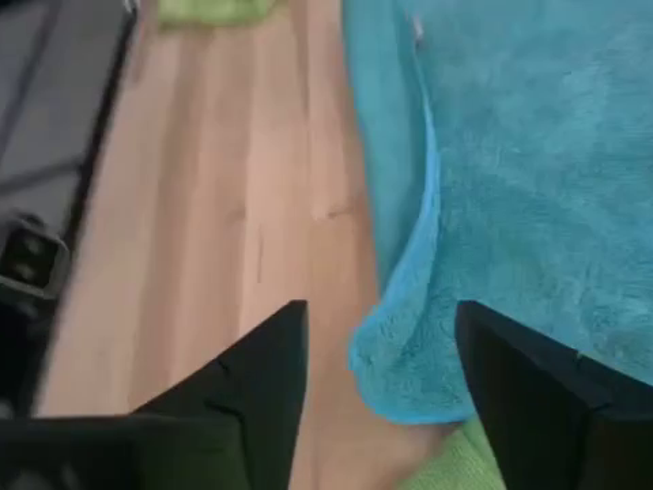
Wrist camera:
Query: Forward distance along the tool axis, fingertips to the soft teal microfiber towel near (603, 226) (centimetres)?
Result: 10.7 cm.
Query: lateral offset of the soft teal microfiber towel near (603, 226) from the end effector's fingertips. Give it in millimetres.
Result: 111 mm to the right.
